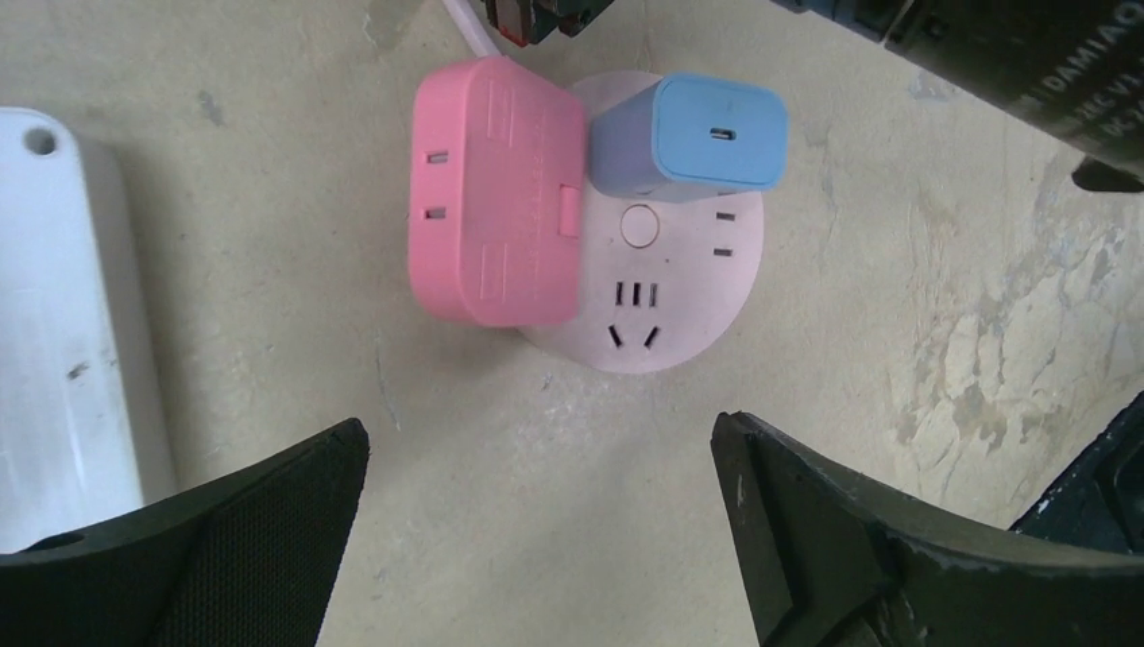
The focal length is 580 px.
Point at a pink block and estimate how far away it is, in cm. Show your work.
Pixel: (498, 121)
Edges: (492, 326), (501, 57)
Apparent size = √((501 - 492)² + (326 - 57)²) = 269 px
Real size ≈ 6.8 cm
Depth = focal length × real size / apparent size = 580 × 6.8 / 269 = 14.7 cm
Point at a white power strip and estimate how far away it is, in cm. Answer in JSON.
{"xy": [85, 454], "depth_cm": 14.2}
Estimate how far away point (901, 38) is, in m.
0.086
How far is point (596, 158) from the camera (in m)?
0.177
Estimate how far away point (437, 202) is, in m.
0.143
